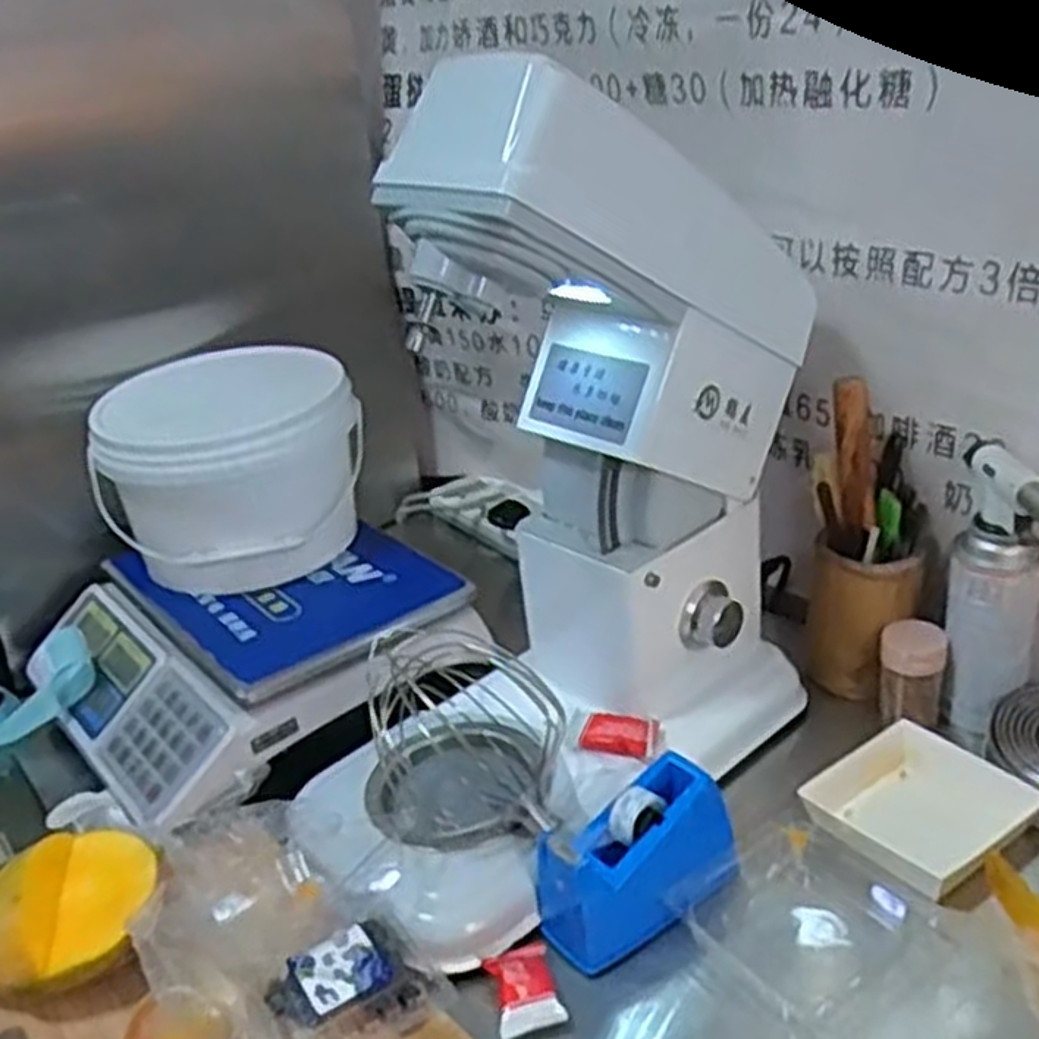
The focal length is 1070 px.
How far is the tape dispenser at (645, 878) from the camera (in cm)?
73.1
